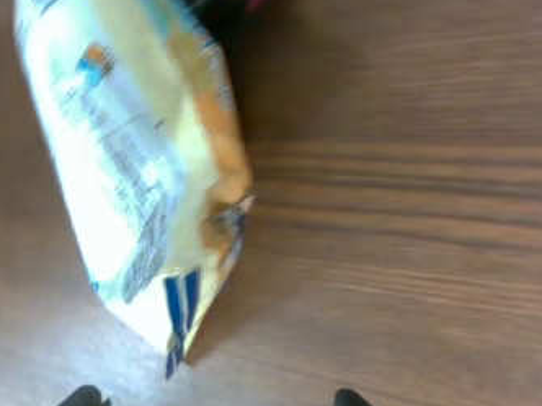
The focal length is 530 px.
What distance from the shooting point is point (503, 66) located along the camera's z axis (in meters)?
0.191

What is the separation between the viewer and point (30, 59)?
0.735 feet

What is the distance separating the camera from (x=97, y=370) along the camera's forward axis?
319 millimetres

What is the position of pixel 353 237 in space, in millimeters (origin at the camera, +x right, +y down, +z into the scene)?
(33, 14, 225)

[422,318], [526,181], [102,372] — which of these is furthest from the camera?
[102,372]

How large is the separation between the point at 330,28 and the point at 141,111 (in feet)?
0.274

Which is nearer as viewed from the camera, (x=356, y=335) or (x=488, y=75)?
(x=488, y=75)

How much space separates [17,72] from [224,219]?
0.203 metres

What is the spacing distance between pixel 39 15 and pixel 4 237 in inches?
7.74

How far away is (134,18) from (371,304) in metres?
0.148

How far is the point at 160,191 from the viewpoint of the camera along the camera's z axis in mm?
202

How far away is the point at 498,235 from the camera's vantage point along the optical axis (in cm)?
19.7

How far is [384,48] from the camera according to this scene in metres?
0.209

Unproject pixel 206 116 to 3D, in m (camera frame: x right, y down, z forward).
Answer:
(-0.025, -0.033, 0.201)

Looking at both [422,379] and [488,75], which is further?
[422,379]

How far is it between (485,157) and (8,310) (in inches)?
12.81

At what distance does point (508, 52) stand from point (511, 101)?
16 millimetres

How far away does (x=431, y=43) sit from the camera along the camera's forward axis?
0.659 feet

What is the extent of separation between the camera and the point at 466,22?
0.195 m

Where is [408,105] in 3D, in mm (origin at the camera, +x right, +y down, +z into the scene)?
(51, -37, 207)

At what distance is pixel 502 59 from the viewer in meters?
0.190

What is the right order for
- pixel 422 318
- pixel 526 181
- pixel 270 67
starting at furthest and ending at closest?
pixel 270 67 > pixel 422 318 > pixel 526 181

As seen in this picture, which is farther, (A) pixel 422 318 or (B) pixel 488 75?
(A) pixel 422 318
